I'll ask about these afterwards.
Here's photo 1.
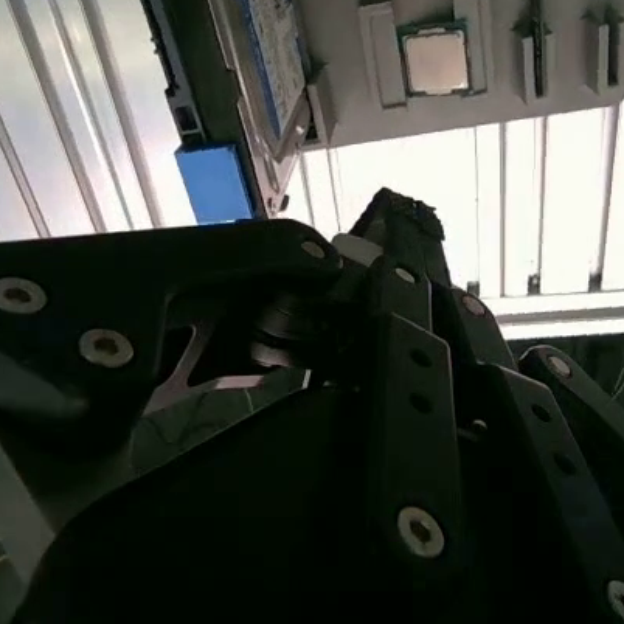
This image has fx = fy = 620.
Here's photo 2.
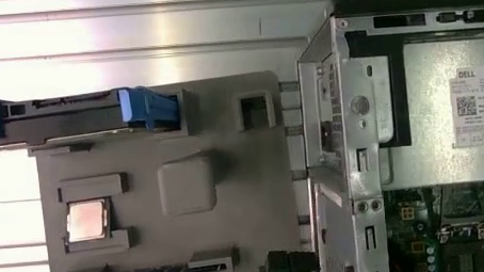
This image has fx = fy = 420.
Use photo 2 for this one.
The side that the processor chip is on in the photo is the left.
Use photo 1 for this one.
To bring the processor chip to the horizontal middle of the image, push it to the left.
